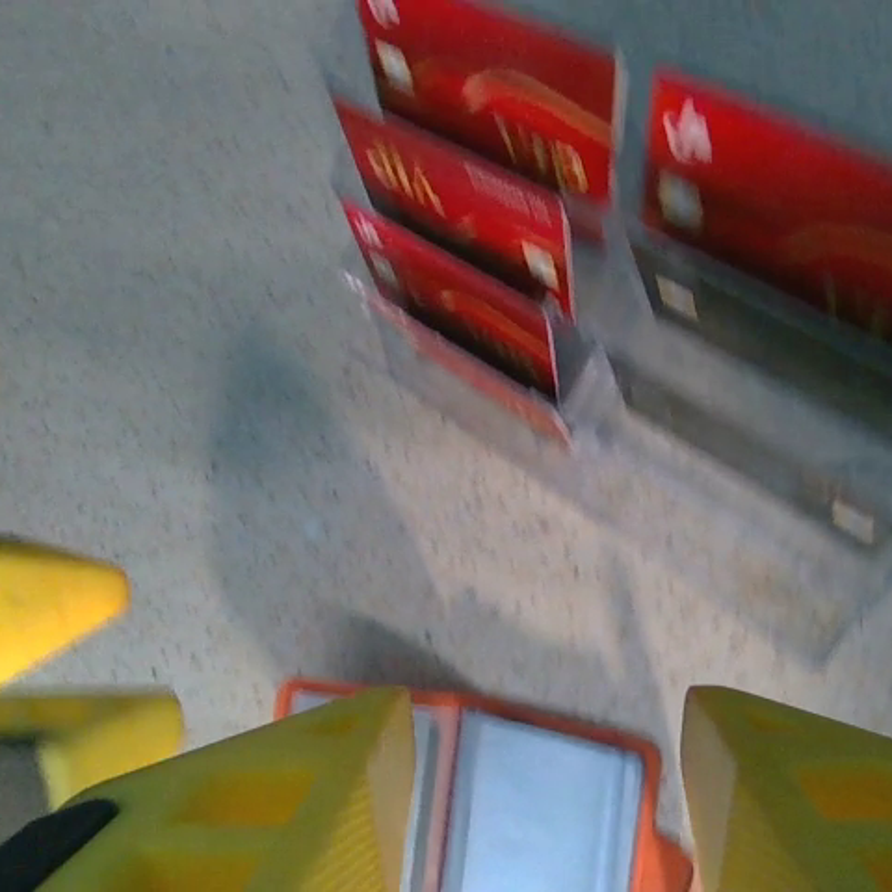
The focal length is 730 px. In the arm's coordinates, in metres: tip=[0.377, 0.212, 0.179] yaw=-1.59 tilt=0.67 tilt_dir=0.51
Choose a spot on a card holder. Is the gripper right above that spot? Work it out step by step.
Card holder: at (534, 809)
Spot straight below the gripper: (729, 601)
Offset right in the picture ≈ -0.070 m
Offset up in the picture ≈ -0.074 m
Picture right, in the arm's axes = (cos(yaw), sin(yaw)) = (cos(-1.59), sin(-1.59)) = (-0.019, -1.000)
Picture up, in the arm's axes = (-sin(yaw), cos(yaw)) = (1.000, -0.019)
Move = offset right × picture right + offset up × picture up = -0.070 × (-0.019, -1.000) + (-0.074) × (1.000, -0.019) = (-0.073, 0.071) m
Goal = tip + move = (0.377, 0.212) + (-0.073, 0.071) = (0.304, 0.283) m
Length of the move = √((-0.073)² + 0.071²) = 0.102 m
Lined up (within 0.02 m)? 0.102 ≥ 0.02, so no
